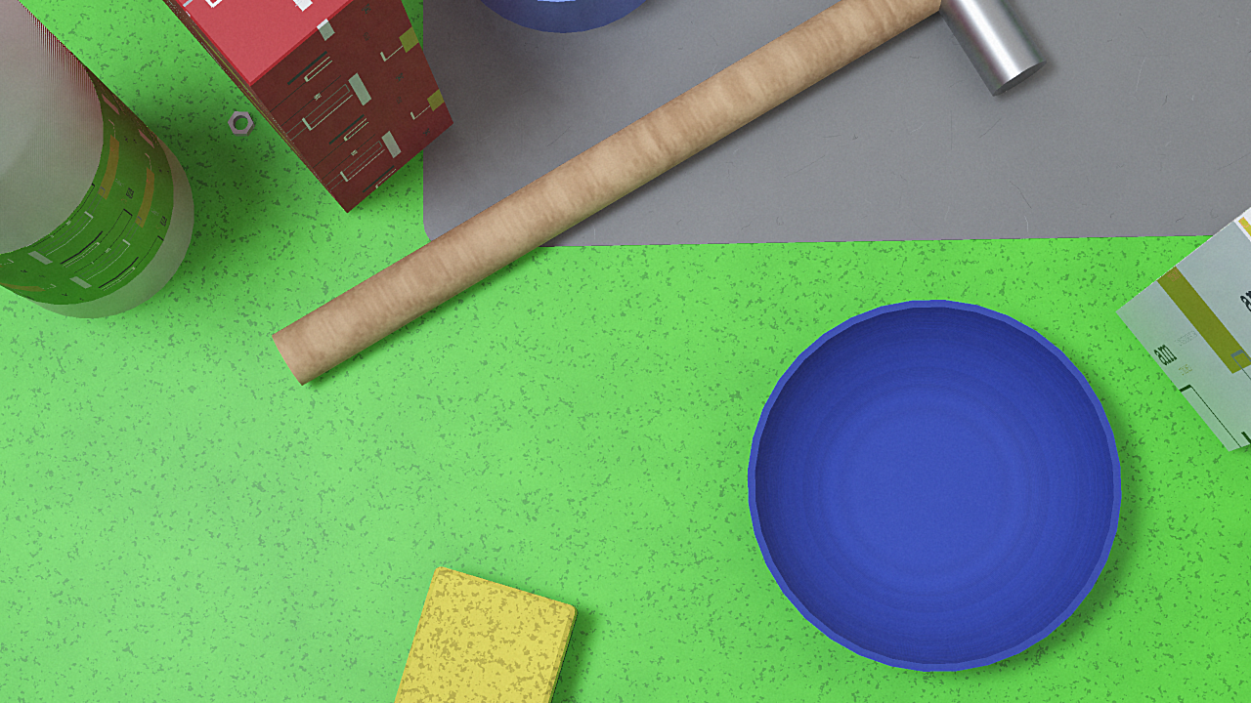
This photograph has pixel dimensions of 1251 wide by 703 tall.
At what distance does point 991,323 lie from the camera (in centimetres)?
92.3

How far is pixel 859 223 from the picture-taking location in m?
0.965

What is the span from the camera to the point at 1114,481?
90.9 centimetres

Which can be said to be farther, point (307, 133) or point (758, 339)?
point (758, 339)

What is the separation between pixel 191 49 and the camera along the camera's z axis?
3.222ft

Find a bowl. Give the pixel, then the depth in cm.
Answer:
(934, 485), 94.7 cm

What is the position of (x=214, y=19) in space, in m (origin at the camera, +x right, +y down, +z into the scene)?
(-0.135, -0.110, 0.752)

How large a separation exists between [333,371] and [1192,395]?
35.7 cm

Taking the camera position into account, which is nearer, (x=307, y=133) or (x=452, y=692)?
(x=307, y=133)

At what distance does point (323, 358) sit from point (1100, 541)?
1.061 ft

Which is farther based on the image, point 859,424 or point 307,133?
point 859,424

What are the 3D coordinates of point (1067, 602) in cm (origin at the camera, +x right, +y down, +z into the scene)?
(17.5, 10.0, 90.6)

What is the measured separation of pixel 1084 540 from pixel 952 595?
59mm

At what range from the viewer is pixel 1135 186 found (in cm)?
96.4

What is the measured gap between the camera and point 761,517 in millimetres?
915

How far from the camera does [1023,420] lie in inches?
37.15

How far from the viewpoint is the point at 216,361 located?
37.97 inches

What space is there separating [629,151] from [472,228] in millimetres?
73
